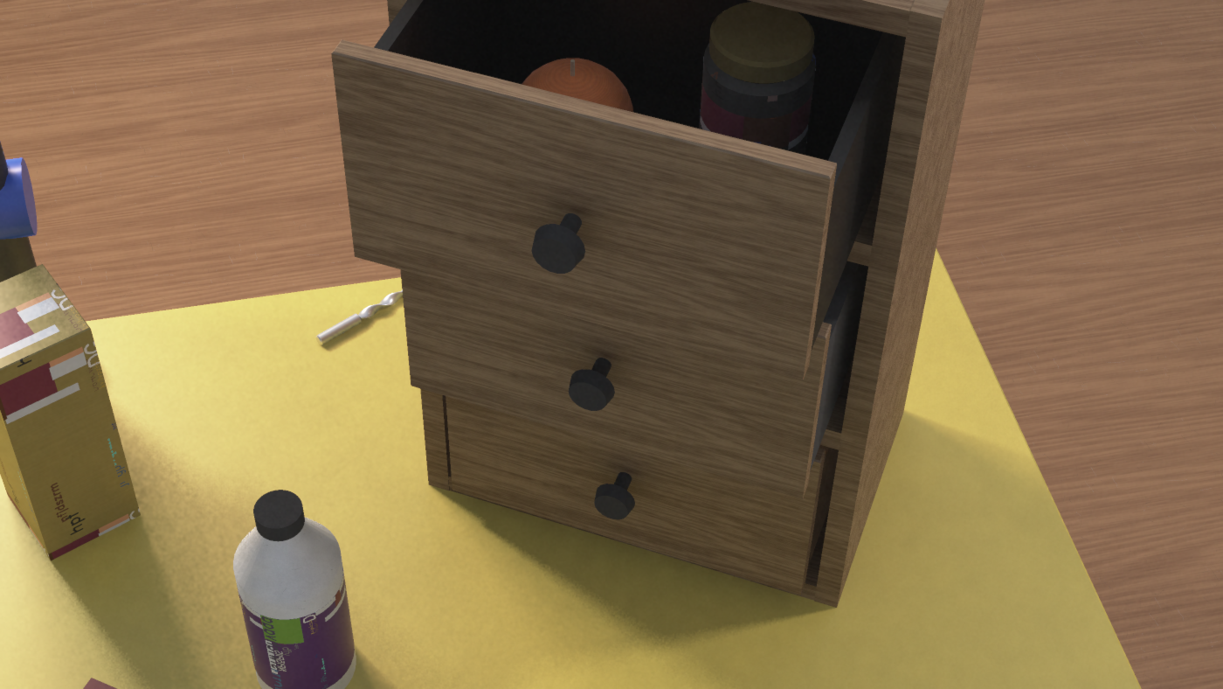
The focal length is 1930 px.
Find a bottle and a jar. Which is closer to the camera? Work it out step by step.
Bottle: pixel (294, 598), depth ≈ 119.6 cm
Jar: pixel (759, 76), depth ≈ 104.7 cm
Depths: 104.7 < 119.6
Closer to the camera: jar
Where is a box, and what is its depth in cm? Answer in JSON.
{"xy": [57, 420], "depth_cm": 127.6}
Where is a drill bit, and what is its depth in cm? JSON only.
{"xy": [356, 318], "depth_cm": 151.3}
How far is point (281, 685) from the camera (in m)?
1.267
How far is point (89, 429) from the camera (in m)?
1.301
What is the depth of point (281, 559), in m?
1.187
